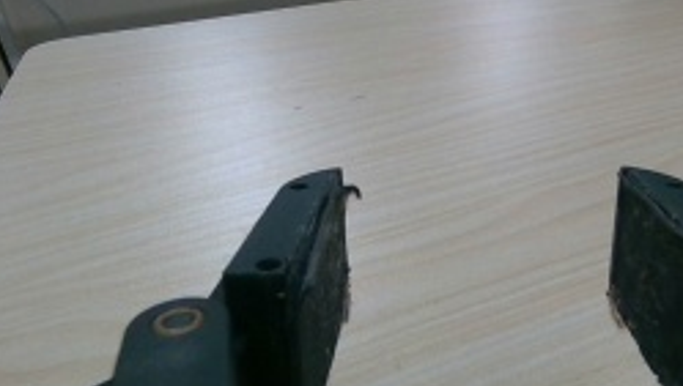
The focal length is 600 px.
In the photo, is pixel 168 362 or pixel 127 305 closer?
pixel 168 362

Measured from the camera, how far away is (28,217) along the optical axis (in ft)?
0.857

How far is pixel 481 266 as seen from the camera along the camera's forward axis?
20.3 cm

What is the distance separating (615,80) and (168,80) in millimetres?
266

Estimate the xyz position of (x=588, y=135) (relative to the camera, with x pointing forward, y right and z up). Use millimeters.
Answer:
(273, 119, 28)

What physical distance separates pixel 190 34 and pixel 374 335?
1.090 feet

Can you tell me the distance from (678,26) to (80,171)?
0.393 metres

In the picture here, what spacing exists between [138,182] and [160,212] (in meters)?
0.031

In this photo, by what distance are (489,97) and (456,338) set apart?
6.95 inches

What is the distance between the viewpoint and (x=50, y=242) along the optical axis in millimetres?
244

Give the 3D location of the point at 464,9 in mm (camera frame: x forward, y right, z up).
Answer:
(462, 99, 147)

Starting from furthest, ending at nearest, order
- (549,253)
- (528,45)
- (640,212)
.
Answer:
1. (528,45)
2. (549,253)
3. (640,212)

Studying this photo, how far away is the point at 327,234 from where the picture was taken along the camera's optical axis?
0.090 metres

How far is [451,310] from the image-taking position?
188mm

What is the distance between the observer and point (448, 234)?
0.221m

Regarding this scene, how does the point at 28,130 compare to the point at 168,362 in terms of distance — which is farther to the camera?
the point at 28,130

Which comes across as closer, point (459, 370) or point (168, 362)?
point (168, 362)

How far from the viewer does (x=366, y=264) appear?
212 millimetres

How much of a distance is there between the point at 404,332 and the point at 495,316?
2.9 cm

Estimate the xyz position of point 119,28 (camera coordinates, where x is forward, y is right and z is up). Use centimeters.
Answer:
(151.0, -52.5, 39.7)

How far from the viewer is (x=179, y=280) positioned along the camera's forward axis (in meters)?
0.215

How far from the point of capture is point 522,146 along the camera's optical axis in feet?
0.889

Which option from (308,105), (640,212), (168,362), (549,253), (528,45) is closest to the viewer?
(168,362)
